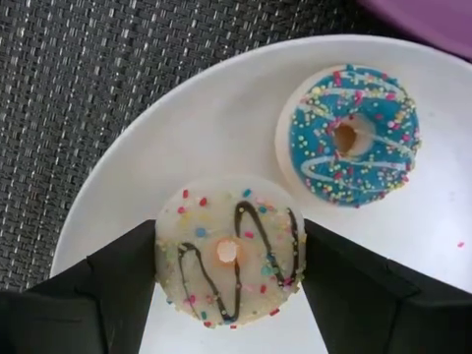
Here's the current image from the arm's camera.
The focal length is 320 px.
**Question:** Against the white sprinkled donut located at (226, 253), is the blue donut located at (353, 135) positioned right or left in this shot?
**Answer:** right

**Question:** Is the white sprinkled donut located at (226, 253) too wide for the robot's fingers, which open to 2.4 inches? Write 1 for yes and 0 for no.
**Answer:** 0

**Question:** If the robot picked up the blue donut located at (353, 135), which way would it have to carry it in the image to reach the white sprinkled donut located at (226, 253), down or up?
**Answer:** down

